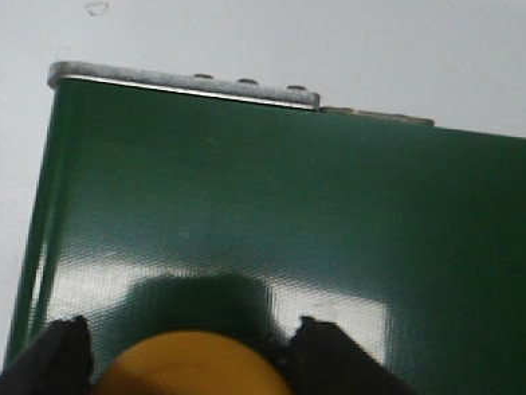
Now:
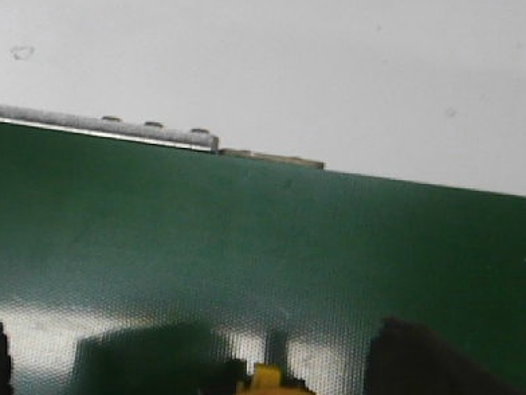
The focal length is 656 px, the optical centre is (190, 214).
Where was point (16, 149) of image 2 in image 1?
[109, 109]
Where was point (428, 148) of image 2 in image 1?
[525, 104]
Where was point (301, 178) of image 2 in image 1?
[402, 135]
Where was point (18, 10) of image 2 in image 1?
out of view
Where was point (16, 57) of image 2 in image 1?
[91, 13]
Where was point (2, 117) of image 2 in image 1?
[94, 76]
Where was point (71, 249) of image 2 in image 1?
[166, 211]
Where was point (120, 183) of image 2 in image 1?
[215, 143]
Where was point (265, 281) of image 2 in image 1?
[367, 245]
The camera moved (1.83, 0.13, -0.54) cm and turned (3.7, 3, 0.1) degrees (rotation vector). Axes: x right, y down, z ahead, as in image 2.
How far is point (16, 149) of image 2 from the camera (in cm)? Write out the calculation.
Match in image 1: (109, 109)
Lens distortion: small
With the camera's turn undone = (109, 109) rotated by (-3.7, -3, -0.1) degrees = (75, 152)
Shift in x = 75 − 16 = 59 px
Pixels from centre = 75 − 190 = -115 px
Depth = (focal length × move right − pixels from centre × move ahead) ÷ shift = (656 × 1.83 − (-115) × (-0.54)) ÷ 59 = (1200.48 − 62.1) ÷ 59 = 1138.38 ÷ 59 = 19.3 cm
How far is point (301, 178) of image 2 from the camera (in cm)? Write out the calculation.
Match in image 1: (402, 135)
Lens distortion: small
With the camera's turn undone = (402, 135) rotated by (-3.7, -3, -0.1) degrees = (363, 178)
Shift in x = 363 − 301 = 62 px
Pixels from centre = 363 − 190 = 173 px
Depth = (focal length × move right − pixels from centre × move ahead) ÷ shift = (656 × 1.83 − 173 × (-0.54)) ÷ 62 = (1200.48 − (-93.42)) ÷ 62 = 1293.9 ÷ 62 = 20.9 cm
